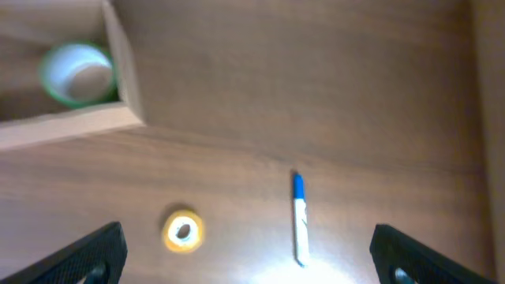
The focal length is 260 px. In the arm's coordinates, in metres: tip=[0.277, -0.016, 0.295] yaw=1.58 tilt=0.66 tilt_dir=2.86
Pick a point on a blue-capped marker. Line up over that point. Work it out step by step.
Blue-capped marker: pixel (298, 190)
Spot straight below the gripper: (207, 202)
Error right in the image ~ 0.143 m
Error up in the image ~ 0.020 m
Image right, in the arm's axes = (cos(yaw), sin(yaw)) = (cos(1.58), sin(1.58)) = (-0.009, 1.000)
Image up, in the arm's axes = (-sin(yaw), cos(yaw)) = (-1.000, -0.009)
Move = error right * image right + error up * image up = 0.143 * (-0.009, 1.000) + 0.020 * (-1.000, -0.009) = (-0.021, 0.143) m
New position = tip + move = (0.277, -0.016) + (-0.021, 0.143) = (0.256, 0.127) m
Length of the move = sqrt((-0.021)**2 + 0.143**2) = 0.145 m
Lined up before the move (within 0.02 m)? 0.145 >= 0.02, so no
